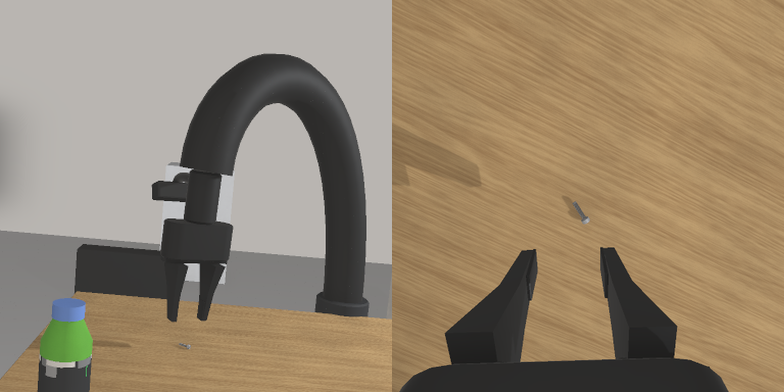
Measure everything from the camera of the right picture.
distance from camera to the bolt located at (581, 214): 19.4 centimetres.
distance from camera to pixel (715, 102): 17.7 centimetres.
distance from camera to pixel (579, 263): 21.1 centimetres.
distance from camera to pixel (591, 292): 21.9 centimetres.
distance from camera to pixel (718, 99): 17.6 centimetres.
